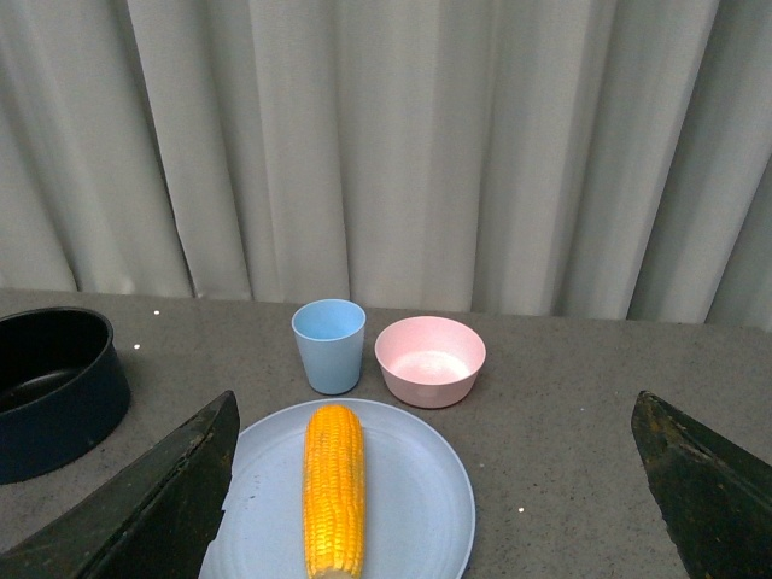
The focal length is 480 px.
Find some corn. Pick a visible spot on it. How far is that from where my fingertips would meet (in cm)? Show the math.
Where the fingertips would meet: at (424, 403), depth ≈ 10.0 cm
Corn: at (333, 469), depth ≈ 37.9 cm
Forward = object depth - fingertip depth = 37.9 - 10.0 = 27.9 cm
Right of the fingertips ≈ -5.0 cm
Down from the fingertips ≈ 11.6 cm
Straight-line distance = √(forward² + right² + down²) = √(27.9² + (-5.0)² + 11.6²) = 30.6 cm
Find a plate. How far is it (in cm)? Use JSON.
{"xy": [419, 533], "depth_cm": 37.7}
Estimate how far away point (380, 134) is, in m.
0.562
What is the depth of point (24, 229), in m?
0.673
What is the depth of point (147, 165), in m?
0.606
